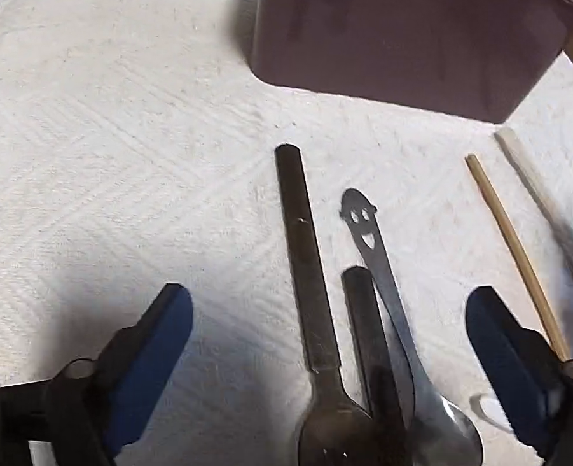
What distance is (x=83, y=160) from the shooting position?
0.165 meters

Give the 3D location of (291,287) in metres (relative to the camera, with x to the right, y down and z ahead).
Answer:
(0.002, 0.022, 0.156)

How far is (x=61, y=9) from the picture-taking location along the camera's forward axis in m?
0.212

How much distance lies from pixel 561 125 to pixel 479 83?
11.8 cm

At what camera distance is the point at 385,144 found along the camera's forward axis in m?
0.201

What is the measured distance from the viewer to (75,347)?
0.422 ft

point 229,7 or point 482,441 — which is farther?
point 229,7

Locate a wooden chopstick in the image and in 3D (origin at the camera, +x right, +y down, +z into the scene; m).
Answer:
(547, 207), at (0.159, -0.011, 0.201)

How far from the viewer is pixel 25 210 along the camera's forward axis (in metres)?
0.148

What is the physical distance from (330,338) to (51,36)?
24.1cm

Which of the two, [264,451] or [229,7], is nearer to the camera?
[264,451]

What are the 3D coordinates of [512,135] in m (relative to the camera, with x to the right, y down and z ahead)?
(0.153, -0.063, 0.227)

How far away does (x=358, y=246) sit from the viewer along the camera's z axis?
0.169 meters

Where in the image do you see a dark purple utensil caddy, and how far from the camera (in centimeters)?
[414, 35], 17.2 centimeters

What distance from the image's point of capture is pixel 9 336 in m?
0.123

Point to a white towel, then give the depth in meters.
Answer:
(70, 130), 0.171 meters

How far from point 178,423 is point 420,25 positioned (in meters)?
0.204

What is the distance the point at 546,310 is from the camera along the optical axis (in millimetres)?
164

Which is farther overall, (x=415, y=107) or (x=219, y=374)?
(x=415, y=107)

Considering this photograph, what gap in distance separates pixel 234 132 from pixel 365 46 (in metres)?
0.081
